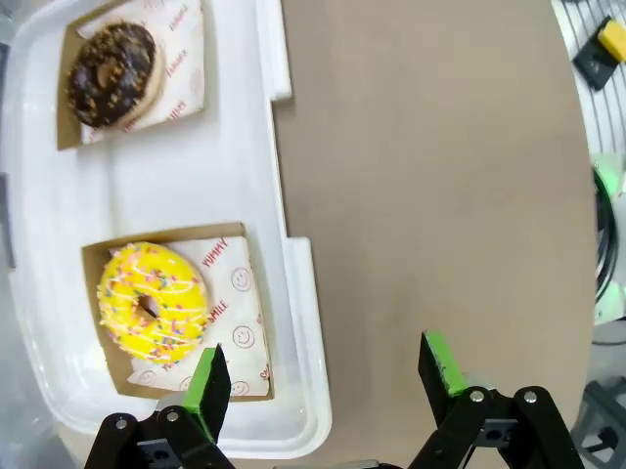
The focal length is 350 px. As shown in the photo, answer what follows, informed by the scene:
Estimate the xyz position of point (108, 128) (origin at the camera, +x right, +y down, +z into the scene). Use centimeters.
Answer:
(-16.2, -8.8, 23.8)

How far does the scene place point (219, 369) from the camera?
0.434ft

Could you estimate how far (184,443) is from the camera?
83mm

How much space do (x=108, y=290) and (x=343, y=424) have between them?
0.719 ft

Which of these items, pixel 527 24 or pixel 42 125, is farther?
pixel 42 125

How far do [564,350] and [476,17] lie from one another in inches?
11.89

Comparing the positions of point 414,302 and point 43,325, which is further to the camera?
point 43,325

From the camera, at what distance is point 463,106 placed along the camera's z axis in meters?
0.24

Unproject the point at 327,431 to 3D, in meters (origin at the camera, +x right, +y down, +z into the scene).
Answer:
(0.011, 0.150, 0.249)

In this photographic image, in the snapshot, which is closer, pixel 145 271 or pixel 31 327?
pixel 145 271

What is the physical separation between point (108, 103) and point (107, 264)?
0.422 feet

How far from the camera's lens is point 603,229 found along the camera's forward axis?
0.34 meters

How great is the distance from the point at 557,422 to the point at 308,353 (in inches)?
7.38

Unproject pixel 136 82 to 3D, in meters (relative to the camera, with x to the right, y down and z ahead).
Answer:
(-0.134, -0.120, 0.228)

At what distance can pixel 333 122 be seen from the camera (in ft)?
0.82

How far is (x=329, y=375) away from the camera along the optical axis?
26.8 cm

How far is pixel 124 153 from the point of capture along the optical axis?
0.26 meters

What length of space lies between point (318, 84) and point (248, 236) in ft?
0.41

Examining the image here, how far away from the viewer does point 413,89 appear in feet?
0.80

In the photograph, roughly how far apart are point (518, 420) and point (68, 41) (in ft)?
1.31

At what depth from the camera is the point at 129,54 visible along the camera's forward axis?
224mm
